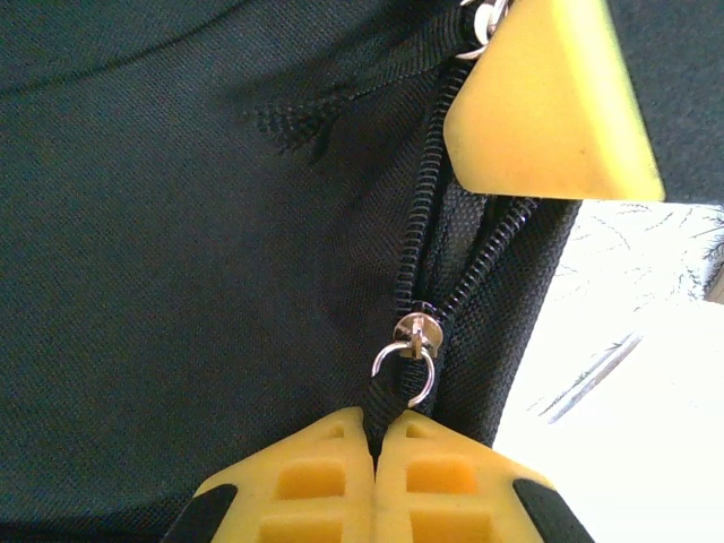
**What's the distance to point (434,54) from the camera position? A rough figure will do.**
Point (434,54) sits about 0.09 m away.

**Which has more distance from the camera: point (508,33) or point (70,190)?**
Probably point (70,190).

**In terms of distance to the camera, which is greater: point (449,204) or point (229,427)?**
Point (229,427) is the farther one.

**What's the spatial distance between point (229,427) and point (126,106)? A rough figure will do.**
Best guess: 0.13 m.

